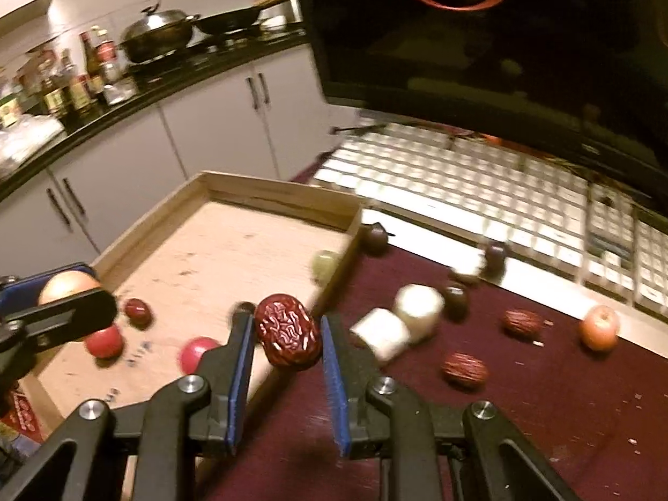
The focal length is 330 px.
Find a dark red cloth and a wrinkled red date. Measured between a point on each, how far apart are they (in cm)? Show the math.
Dark red cloth: pixel (530, 413), depth: about 14.7 cm
Wrinkled red date: pixel (289, 331), depth: about 11.5 cm
Difference in the image plane: about 17.6 cm
Depth difference = 14.7 - 11.5 = 3.2 cm
Distance = sqrt(difference in the image plane^2 + depth difference^2) = sqrt(17.6^2 + 3.2^2) = 17.9 cm
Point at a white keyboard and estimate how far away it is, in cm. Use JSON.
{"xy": [503, 193], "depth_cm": 25.9}
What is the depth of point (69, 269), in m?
0.148
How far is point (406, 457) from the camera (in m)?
0.055
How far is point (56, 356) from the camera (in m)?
0.247
